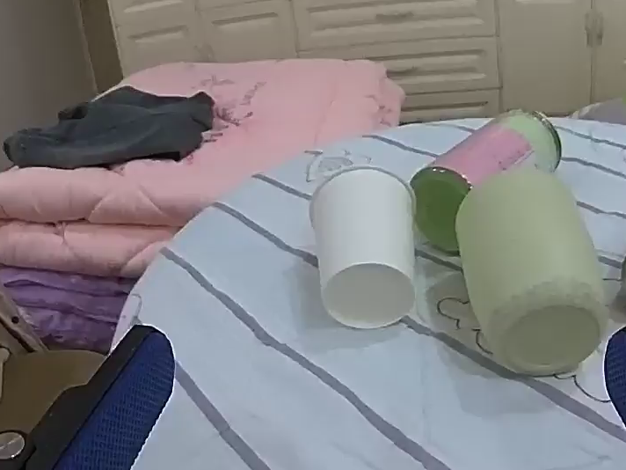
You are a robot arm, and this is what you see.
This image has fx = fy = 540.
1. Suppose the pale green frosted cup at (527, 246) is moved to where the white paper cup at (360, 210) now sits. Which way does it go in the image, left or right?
left
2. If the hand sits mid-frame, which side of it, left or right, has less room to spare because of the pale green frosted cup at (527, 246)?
right
